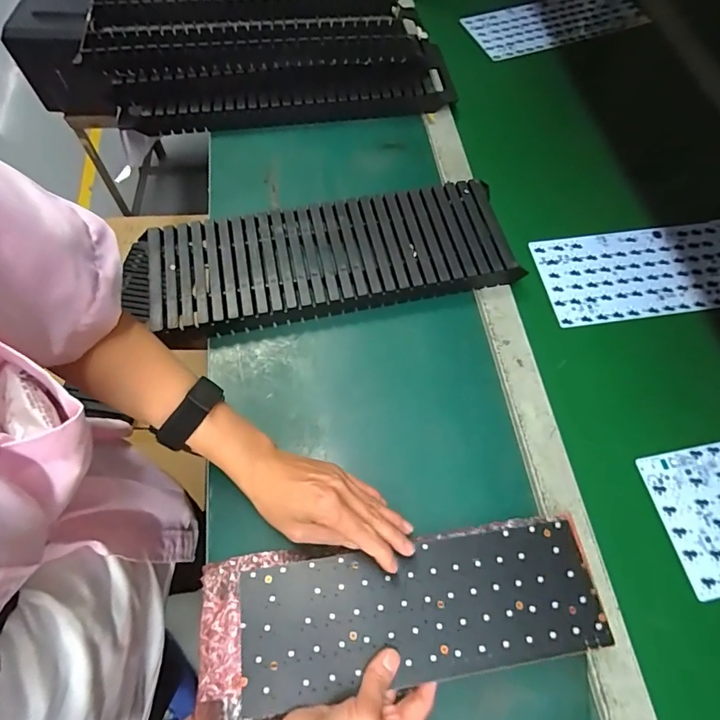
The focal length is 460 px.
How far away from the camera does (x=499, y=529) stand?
40.4 centimetres

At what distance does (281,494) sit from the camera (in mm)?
352

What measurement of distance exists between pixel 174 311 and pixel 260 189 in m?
0.271

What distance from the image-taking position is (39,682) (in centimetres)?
26.8

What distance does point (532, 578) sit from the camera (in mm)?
383

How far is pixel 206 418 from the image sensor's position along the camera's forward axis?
1.152ft

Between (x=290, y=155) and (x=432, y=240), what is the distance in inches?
10.66

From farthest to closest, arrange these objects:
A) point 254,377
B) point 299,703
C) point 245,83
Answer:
point 245,83
point 254,377
point 299,703

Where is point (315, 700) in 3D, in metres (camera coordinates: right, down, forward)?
(-0.032, 0.241, 0.335)

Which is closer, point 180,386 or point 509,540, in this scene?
point 180,386

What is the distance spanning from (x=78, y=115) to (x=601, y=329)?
118.7 centimetres

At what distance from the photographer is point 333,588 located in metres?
0.373

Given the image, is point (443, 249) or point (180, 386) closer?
point (180, 386)

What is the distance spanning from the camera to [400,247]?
0.512m

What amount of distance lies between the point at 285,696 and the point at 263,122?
646mm

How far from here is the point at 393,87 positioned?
0.614 metres

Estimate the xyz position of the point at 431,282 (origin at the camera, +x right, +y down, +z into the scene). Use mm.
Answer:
(78, -85, 494)

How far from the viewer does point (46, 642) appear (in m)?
0.273

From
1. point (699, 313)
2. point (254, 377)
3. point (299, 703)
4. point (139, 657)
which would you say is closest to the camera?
point (299, 703)

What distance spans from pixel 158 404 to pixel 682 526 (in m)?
0.471

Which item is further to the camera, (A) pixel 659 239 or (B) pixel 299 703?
(A) pixel 659 239

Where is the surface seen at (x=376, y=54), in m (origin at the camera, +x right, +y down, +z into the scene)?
(0.021, -0.401, 0.582)

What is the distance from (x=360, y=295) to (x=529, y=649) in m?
0.342
